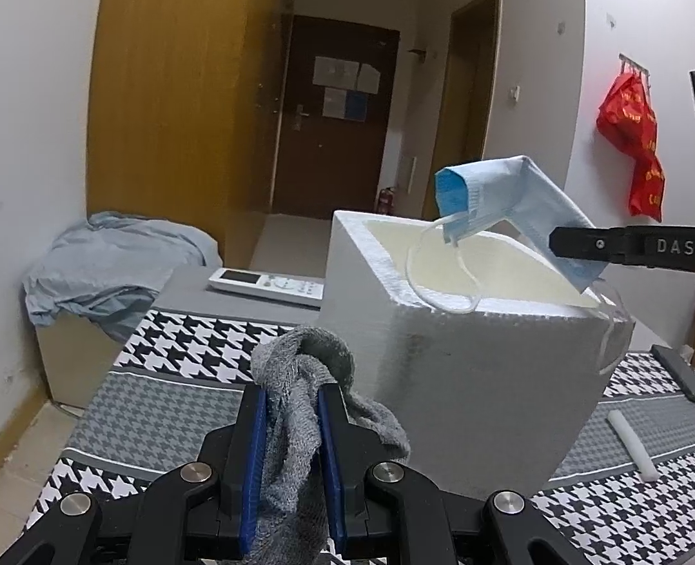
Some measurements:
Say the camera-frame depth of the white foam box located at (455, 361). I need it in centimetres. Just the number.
18.0
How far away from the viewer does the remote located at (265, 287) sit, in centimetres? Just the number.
51.2
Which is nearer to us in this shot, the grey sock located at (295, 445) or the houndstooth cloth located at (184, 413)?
grey sock
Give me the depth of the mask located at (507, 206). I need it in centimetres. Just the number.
24.0
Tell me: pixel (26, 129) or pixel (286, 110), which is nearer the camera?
pixel (26, 129)
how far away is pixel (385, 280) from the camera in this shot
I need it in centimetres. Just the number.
18.8
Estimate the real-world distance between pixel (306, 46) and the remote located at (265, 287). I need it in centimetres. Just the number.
369.7
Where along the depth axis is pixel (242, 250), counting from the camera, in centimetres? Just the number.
205.8
